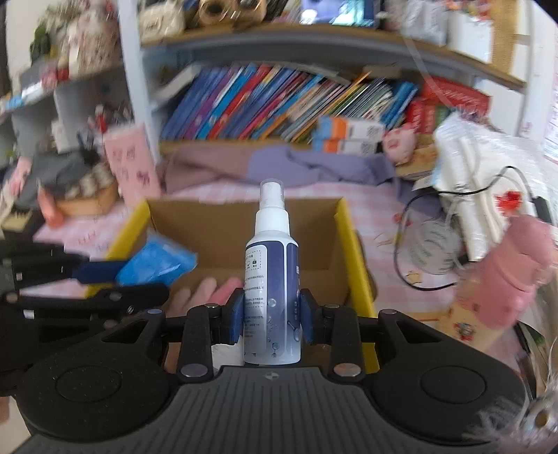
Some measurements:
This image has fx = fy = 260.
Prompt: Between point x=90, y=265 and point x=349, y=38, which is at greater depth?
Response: point x=349, y=38

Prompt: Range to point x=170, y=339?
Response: 8.3 centimetres

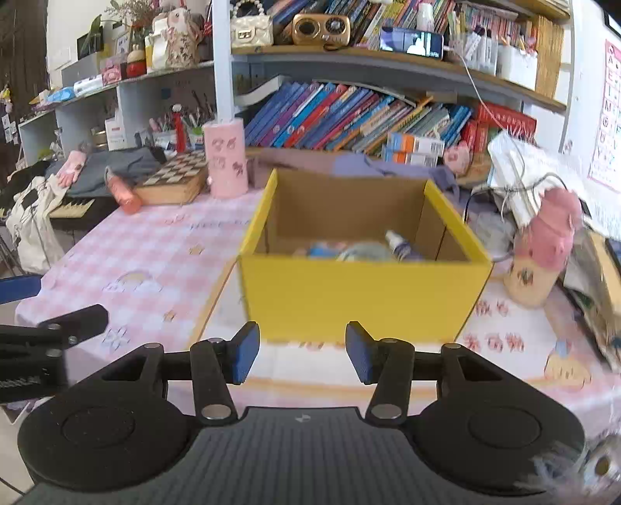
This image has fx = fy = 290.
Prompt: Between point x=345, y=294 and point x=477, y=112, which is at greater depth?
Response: point x=477, y=112

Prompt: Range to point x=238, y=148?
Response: 55.0 centimetres

